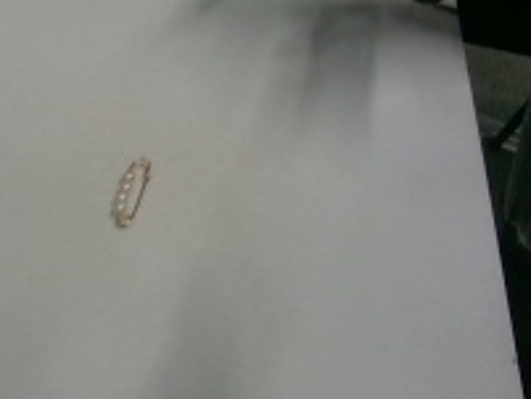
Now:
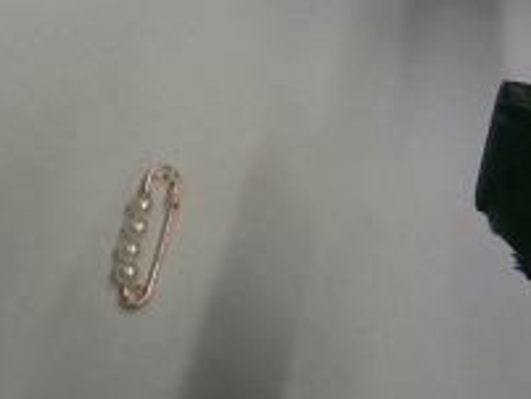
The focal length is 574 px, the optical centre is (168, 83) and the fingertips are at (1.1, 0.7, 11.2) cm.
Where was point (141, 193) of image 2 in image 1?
[128, 171]
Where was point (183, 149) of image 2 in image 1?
[154, 151]
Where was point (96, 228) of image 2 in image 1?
[99, 191]
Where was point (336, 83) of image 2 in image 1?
[255, 118]
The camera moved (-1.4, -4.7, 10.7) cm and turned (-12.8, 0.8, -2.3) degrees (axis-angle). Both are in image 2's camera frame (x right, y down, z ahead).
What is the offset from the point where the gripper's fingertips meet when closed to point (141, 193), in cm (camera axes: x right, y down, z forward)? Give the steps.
Match in image 1: (128, 171)
Lens distortion: small
Corrected for the turn = (128, 171) rotated by (12.8, -0.8, 2.3) degrees = (119, 40)
Parallax in y = 40 - 193 = -153 px
Pixels from centre = 40 - 83 = -43 px
Depth = (focal length * move down - pixels from centre * move ahead) / parallax = (574 * (-4.7) - (-43) * 10.7) / (-153) = (-2697.8 - (-460.1)) / (-153) = -2237.7 / (-153) = 14.6 cm
Right of the camera = (x - centre x) * depth / focal length = (141 - 168) * 14.6 / 574 = -0.7 cm
Down from the camera = (y - centre y) * depth / focal length = (193 - 83) * 14.6 / 574 = 2.8 cm
From the fingertips = (right, down, depth) - fingertips = (-0.7, 2.8, 14.6) - (1.1, 0.7, 11.2) = (-1.8, 2.1, 3.4) cm
Between the fingers? no
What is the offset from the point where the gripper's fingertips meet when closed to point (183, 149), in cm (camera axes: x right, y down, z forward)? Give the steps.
Match in image 1: (154, 151)
Lens distortion: small
Corrected for the turn = (154, 151) rotated by (12.8, -0.8, 2.3) degrees = (146, 21)
Parallax in y = 21 - 149 = -128 px
Pixels from centre = 21 - 83 = -62 px
Depth = (focal length * move down - pixels from centre * move ahead) / parallax = (574 * (-4.7) - (-62) * 10.7) / (-128) = (-2697.8 - (-663.4)) / (-128) = -2034.4 / (-128) = 15.9 cm
Right of the camera = (x - centre x) * depth / focal length = (183 - 168) * 15.9 / 574 = 0.4 cm
Down from the camera = (y - centre y) * depth / focal length = (149 - 83) * 15.9 / 574 = 1.8 cm
From the fingertips = (right, down, depth) - fingertips = (0.4, 1.8, 15.9) - (1.1, 0.7, 11.2) = (-0.7, 1.1, 4.7) cm
Between the fingers? no
